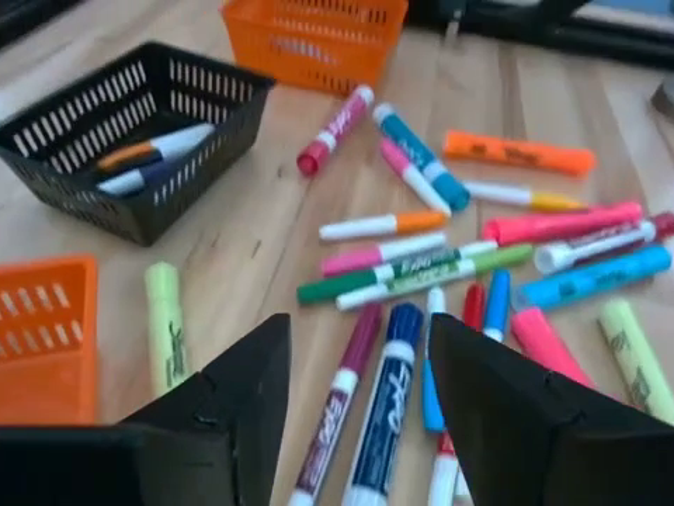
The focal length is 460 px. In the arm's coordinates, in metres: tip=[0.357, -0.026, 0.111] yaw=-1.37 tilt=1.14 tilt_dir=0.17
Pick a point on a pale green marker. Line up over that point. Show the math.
Pale green marker: at (653, 399)
Where the gripper would land: (331, 499)
Error right in the picture ≈ 0.159 m
Error up in the picture ≈ 0.044 m
Picture right, in the arm's axes = (cos(yaw), sin(yaw)) = (cos(-1.37), sin(-1.37)) = (0.199, -0.980)
Picture up, in the arm's axes = (-sin(yaw), cos(yaw)) = (0.980, 0.199)
Move = error right × picture right + error up × picture up = 0.159 × (0.199, -0.980) + 0.044 × (0.980, 0.199) = (0.075, -0.147) m
Target = tip + move = (0.357, -0.026) + (0.075, -0.147) = (0.432, -0.173) m
Length of the move = √(0.075² + (-0.147)²) = 0.165 m
Lined up before moving (within 0.02 m)? 0.165 ≥ 0.02, so no
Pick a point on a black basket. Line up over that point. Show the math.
Black basket: at (164, 90)
Where the gripper would land: (331, 499)
Error right in the picture ≈ -0.131 m
Error up in the picture ≈ 0.284 m
Picture right, in the arm's axes = (cos(yaw), sin(yaw)) = (cos(-1.37), sin(-1.37)) = (0.199, -0.980)
Picture up, in the arm's axes = (-sin(yaw), cos(yaw)) = (0.980, 0.199)
Move = error right × picture right + error up × picture up = -0.131 × (0.199, -0.980) + 0.284 × (0.980, 0.199) = (0.252, 0.185) m
Target = tip + move = (0.357, -0.026) + (0.252, 0.185) = (0.609, 0.159) m
Length of the move = √(0.252² + 0.185²) = 0.313 m
Lined up before moving (within 0.02 m)? 0.313 ≥ 0.02, so no
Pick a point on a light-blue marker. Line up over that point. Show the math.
Light-blue marker: at (395, 128)
Where the gripper would land: (331, 499)
Error right in the picture ≈ 0.053 m
Error up in the picture ≈ 0.266 m
Picture right, in the arm's axes = (cos(yaw), sin(yaw)) = (cos(-1.37), sin(-1.37)) = (0.199, -0.980)
Picture up, in the arm's axes = (-sin(yaw), cos(yaw)) = (0.980, 0.199)
Move = error right × picture right + error up × picture up = 0.053 × (0.199, -0.980) + 0.266 × (0.980, 0.199) = (0.271, 0.001) m
Target = tip + move = (0.357, -0.026) + (0.271, 0.001) = (0.628, -0.025) m
Length of the move = √(0.271² + 0.001²) = 0.271 m
Lined up before moving (within 0.02 m)? 0.271 ≥ 0.02, so no
